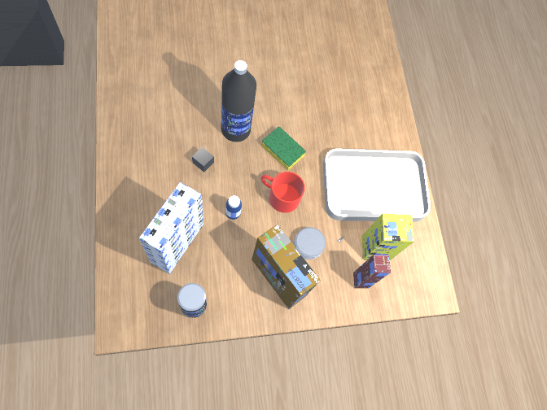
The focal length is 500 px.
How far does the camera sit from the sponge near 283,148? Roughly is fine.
~5 ft.
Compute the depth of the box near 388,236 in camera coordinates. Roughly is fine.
~4 ft.
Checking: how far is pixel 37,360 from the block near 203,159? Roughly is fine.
~4 ft.
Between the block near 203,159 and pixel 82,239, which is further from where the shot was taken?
Pixel 82,239.
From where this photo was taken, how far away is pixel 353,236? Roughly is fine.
~5 ft.
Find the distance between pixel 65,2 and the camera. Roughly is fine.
~8 ft.
